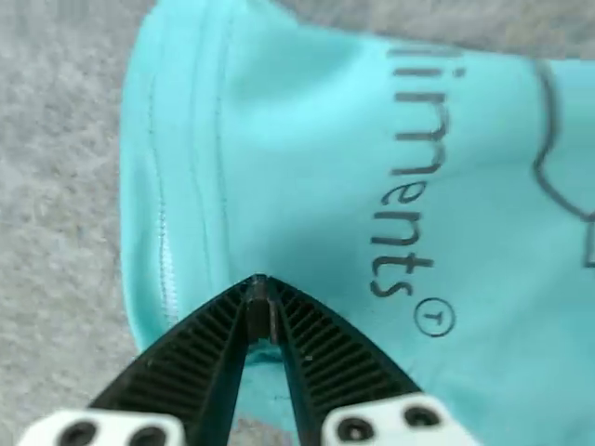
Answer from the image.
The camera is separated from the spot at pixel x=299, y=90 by one hundred twelve millimetres.
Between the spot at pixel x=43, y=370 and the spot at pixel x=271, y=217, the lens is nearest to the spot at pixel x=271, y=217.
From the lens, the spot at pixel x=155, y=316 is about one hundred thirty-five millimetres away.
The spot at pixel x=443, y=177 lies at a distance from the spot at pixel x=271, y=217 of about fifty millimetres.
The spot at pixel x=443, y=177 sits one hundred eighteen millimetres from the camera.
